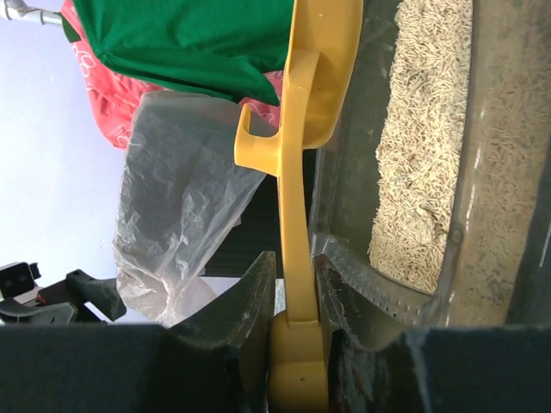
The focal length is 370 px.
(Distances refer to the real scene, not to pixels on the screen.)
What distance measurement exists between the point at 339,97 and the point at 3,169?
3.088 feet

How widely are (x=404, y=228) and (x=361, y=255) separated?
7.5 centimetres

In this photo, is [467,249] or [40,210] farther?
[40,210]

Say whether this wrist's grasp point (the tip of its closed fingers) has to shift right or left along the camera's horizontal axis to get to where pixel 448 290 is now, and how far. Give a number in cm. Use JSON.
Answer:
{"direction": "right", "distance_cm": 6.4}

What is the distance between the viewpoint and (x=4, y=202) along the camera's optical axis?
2.818 ft

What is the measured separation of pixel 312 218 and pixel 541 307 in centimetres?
24.3

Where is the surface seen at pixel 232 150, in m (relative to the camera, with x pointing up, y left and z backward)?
(0.064, 0.049, -0.427)

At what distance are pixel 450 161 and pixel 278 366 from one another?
0.226 meters

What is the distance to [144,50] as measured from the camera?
1.656 ft

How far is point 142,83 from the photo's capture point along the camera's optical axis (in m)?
0.614

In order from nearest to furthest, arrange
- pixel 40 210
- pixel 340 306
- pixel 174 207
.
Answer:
1. pixel 340 306
2. pixel 174 207
3. pixel 40 210

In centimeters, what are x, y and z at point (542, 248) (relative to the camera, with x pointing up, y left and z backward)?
(-1.6, -10.0, -13.2)

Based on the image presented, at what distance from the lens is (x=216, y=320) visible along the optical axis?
0.079 meters

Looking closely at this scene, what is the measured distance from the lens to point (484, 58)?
13.9 cm

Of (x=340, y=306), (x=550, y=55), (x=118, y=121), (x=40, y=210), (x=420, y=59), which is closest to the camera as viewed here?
(x=340, y=306)

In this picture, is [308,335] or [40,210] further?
[40,210]

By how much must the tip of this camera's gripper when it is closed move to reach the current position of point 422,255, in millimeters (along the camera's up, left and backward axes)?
(-20, -111, -146)

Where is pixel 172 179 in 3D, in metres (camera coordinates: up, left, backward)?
(0.029, 0.109, -0.405)

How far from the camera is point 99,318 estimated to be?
0.534m

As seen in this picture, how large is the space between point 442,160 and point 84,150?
2.764 feet

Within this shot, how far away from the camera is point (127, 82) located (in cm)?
63.1

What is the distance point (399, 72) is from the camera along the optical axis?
0.349 metres

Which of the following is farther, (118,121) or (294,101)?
(118,121)

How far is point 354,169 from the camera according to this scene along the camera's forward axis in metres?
0.375

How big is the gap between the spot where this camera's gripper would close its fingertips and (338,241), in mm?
208

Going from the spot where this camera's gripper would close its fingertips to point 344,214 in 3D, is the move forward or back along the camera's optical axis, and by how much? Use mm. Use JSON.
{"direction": "forward", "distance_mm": 226}
